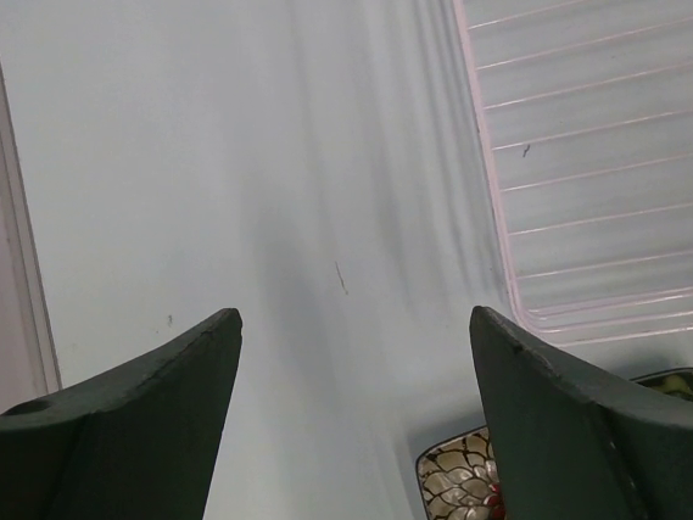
the point at 386,480/the point at 637,487 closer to camera = point at 637,487
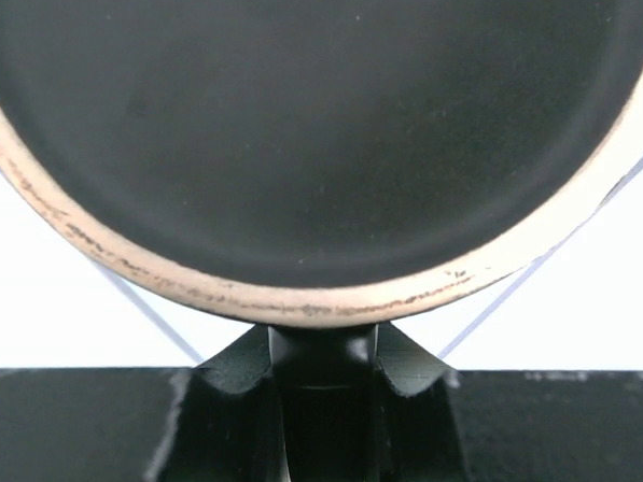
the point at 199,136/the point at 0,188 closer to camera = point at 199,136
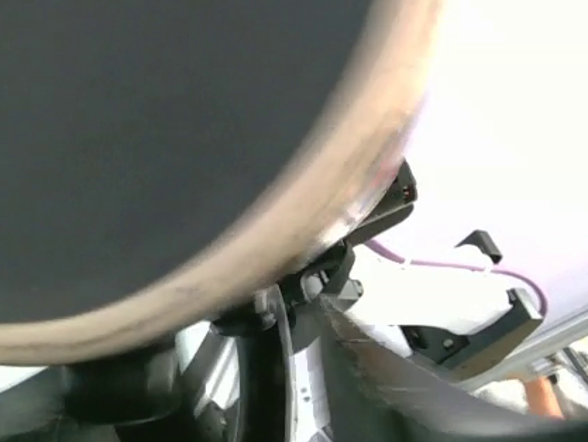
the point at 310,336/the point at 536,19 closer to camera = point at 310,336
